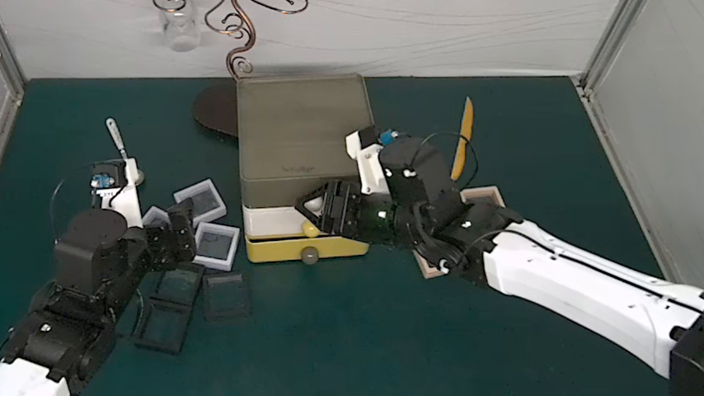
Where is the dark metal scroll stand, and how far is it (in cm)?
(227, 16), 86.0 cm
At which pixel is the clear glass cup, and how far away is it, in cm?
(182, 36), 105.5 cm
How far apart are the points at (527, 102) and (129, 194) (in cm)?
85.1
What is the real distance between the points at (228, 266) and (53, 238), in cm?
42.6
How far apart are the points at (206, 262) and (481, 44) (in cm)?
69.0
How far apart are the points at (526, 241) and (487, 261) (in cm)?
4.2
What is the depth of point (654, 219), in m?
1.083
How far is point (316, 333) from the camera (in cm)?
90.4
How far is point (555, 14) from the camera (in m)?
1.151
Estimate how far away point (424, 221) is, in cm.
64.3
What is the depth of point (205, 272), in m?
0.964
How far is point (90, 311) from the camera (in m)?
0.593
